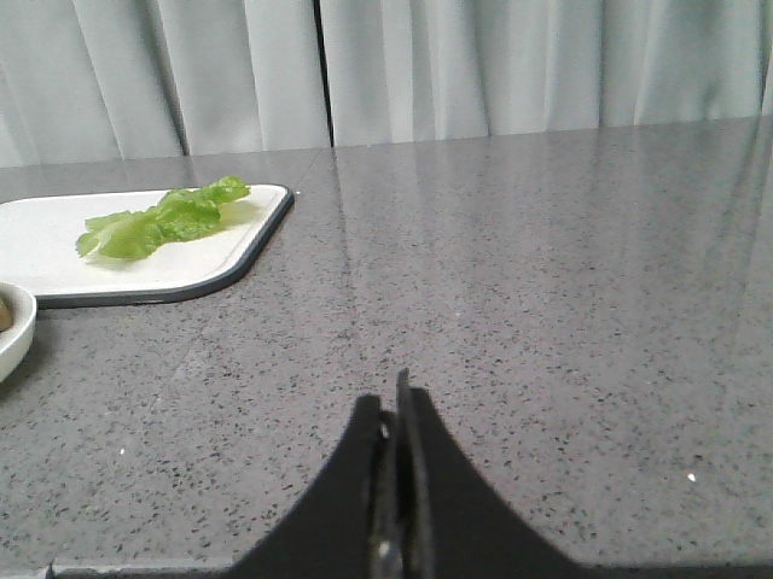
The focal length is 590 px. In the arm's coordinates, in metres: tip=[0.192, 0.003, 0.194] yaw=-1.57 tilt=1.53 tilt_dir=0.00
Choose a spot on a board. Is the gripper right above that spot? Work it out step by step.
Board: pixel (48, 253)
Spot straight below the gripper: below the image
Error right in the image ≈ -0.274 m
Error up in the image ≈ 0.342 m
Image right, in the arm's axes = (cos(yaw), sin(yaw)) = (cos(-1.57), sin(-1.57)) = (0.001, -1.000)
Image up, in the arm's axes = (-sin(yaw), cos(yaw)) = (1.000, 0.001)
Move = error right × image right + error up × image up = -0.274 × (0.001, -1.000) + 0.342 × (1.000, 0.001) = (0.342, 0.274) m
Goal = tip + move = (0.192, 0.003) + (0.342, 0.274) = (0.534, 0.277) m
Length of the move = √(0.342² + 0.274²) = 0.438 m
Lined up (within 0.02 m)? 0.438 ≥ 0.02, so no
